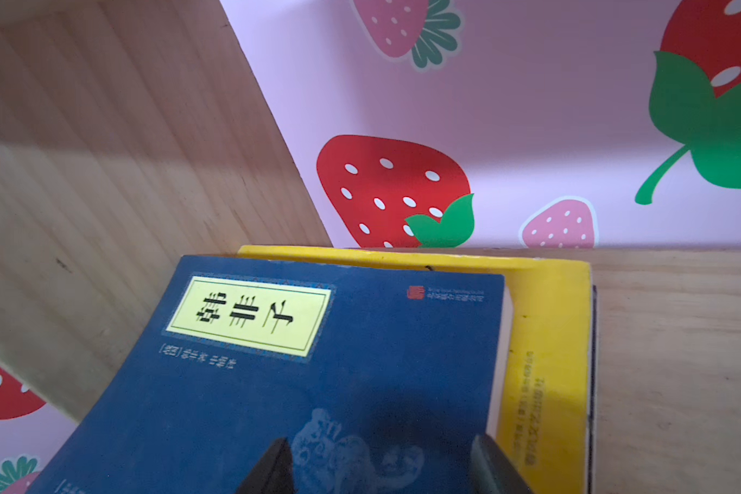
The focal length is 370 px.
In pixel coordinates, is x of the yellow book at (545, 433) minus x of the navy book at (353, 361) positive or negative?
Positive.
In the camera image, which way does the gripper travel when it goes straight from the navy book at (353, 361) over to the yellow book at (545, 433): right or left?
Right.
